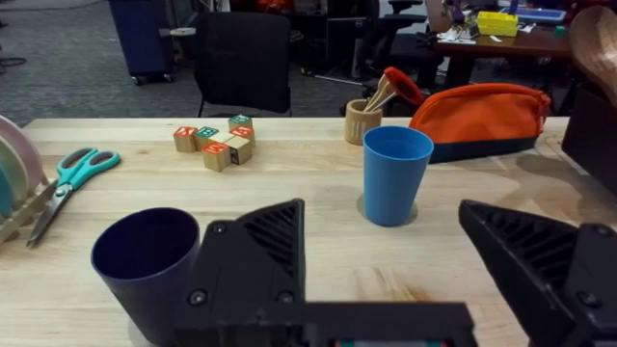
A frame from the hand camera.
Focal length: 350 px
What is the Euclidean distance between the black office chair at (244, 63) and the yellow box at (496, 22)?
(A) 34 centimetres
(B) 60 centimetres
(C) 19 centimetres
(D) 106 centimetres
(D)
If you measured from the camera, how much farther would the dark blue bin at (145, 39) be than the black office chair at (244, 63)?
(A) 105 centimetres
(B) 49 centimetres
(A)
Is the point at (352, 286) in excess of 50 centimetres from the lens?
(A) Yes
(B) No
(B)
How far away from the viewer does the point at (59, 52) sit?
(A) 681 centimetres
(B) 330 centimetres
(B)
